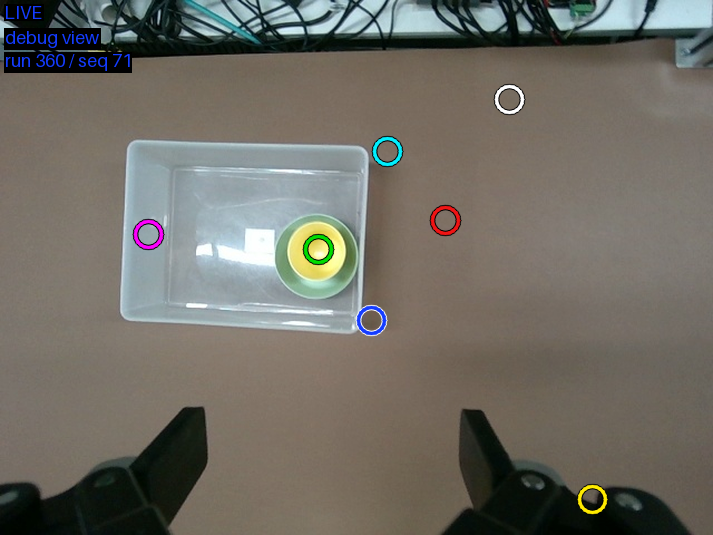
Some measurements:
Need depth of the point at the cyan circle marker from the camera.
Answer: 25.3 in
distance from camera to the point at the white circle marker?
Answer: 25.0 in
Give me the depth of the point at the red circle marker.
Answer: 25.1 in
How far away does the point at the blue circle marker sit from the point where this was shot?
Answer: 25.2 in
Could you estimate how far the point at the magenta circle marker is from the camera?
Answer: 24.0 in
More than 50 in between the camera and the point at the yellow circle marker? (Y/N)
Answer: N
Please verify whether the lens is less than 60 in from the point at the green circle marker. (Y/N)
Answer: Y
